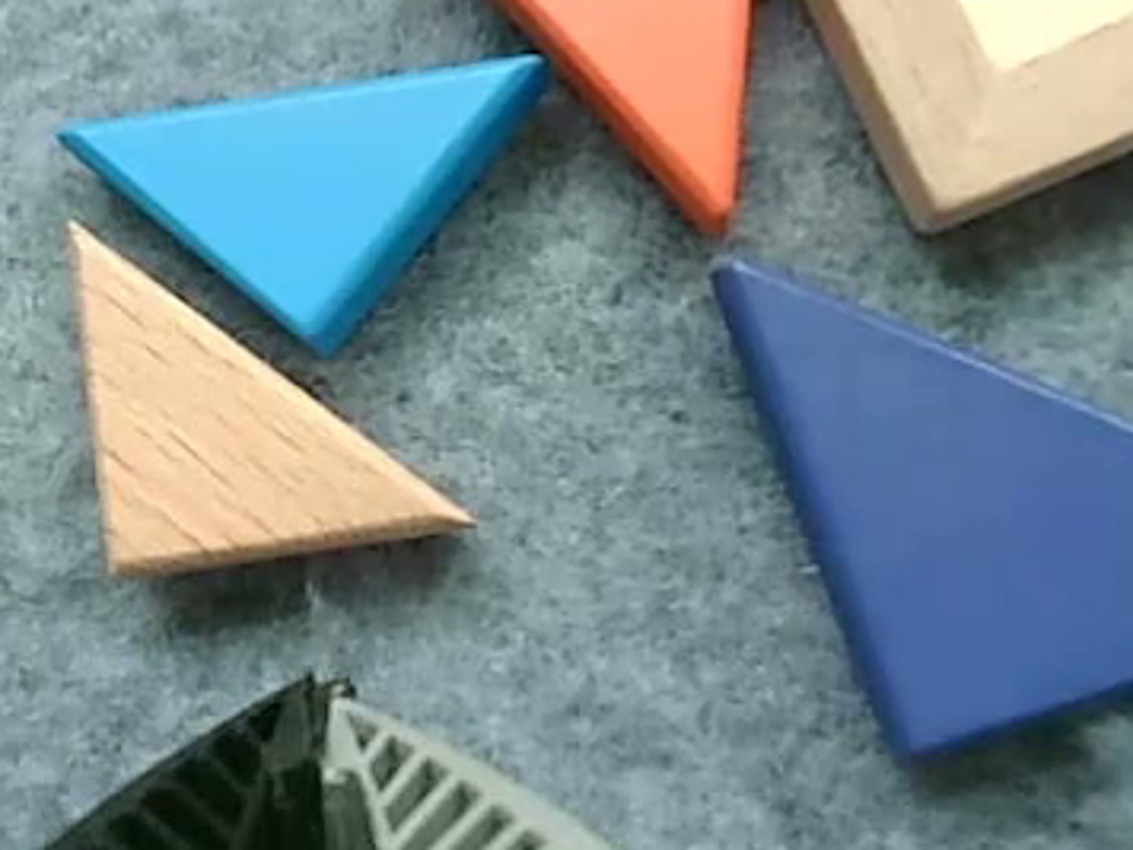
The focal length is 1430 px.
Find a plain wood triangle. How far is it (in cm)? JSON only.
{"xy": [214, 421], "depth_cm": 13.3}
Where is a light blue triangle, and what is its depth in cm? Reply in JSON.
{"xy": [323, 179], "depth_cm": 13.4}
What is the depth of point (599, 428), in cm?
13.7
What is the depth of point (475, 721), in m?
0.137
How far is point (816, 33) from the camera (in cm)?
13.8
